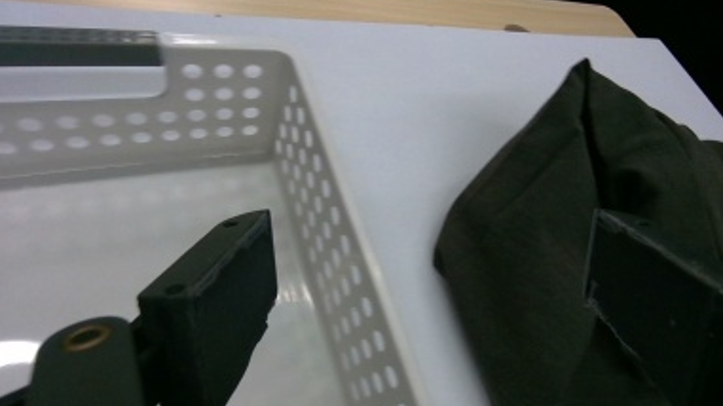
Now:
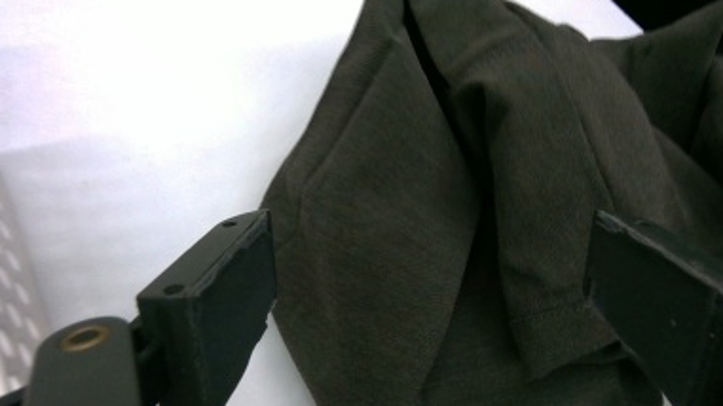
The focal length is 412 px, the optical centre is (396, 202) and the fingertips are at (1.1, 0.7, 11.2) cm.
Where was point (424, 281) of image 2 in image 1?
[578, 302]
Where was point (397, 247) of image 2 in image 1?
[562, 275]
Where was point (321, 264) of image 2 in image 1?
[506, 276]
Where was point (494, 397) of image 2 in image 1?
[606, 397]
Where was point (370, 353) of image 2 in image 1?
[541, 344]
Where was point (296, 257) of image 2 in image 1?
[478, 267]
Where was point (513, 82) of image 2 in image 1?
[661, 175]
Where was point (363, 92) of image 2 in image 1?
[549, 161]
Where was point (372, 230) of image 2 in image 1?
[548, 259]
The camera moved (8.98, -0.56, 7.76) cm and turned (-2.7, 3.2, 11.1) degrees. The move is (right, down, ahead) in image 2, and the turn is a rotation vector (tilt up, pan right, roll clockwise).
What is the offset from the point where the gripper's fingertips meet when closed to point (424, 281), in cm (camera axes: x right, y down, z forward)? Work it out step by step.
Same point in image 1: (578, 302)
Lens distortion: small
Without the rotation = (578, 302) rotated by (2.7, -3.2, -11.1) degrees = (563, 246)
Shift in x = 563 - 424 = 139 px
Pixels from centre = 563 - 396 = 167 px
Depth = (focal length · move right - pixels from centre · move ahead) / shift = (412 · 8.98 - 167 · 7.76) / 139 = (3699.76 - 1295.92) / 139 = 2403.84 / 139 = 17.3 cm
Right of the camera = (x - centre x) · depth / focal length = (424 - 396) · 17.3 / 412 = 1.2 cm
Down from the camera = (y - centre y) · depth / focal length = (281 - 202) · 17.3 / 412 = 3.3 cm
Offset = (right, down, depth) - fingertips = (1.2, 3.3, 17.3) - (1.1, 0.7, 11.2) = (0.1, 2.6, 6.1) cm
Between the fingers? no
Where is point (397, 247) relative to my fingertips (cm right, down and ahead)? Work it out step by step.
Same point in image 1: (562, 275)
Lens distortion: small
Without the rotation = (562, 275) rotated by (2.7, -3.2, -11.1) degrees = (544, 224)
Shift in x = 544 - 397 = 147 px
Pixels from centre = 544 - 396 = 148 px
Depth = (focal length · move right - pixels from centre · move ahead) / shift = (412 · 8.98 - 148 · 7.76) / 147 = (3699.76 - 1148.48) / 147 = 2551.28 / 147 = 17.4 cm
Right of the camera = (x - centre x) · depth / focal length = (397 - 396) · 17.4 / 412 = 0.0 cm
Down from the camera = (y - centre y) · depth / focal length = (247 - 202) · 17.4 / 412 = 1.9 cm
Offset = (right, down, depth) - fingertips = (0.0, 1.9, 17.4) - (1.1, 0.7, 11.2) = (-1.1, 1.2, 6.2) cm
Between the fingers? no
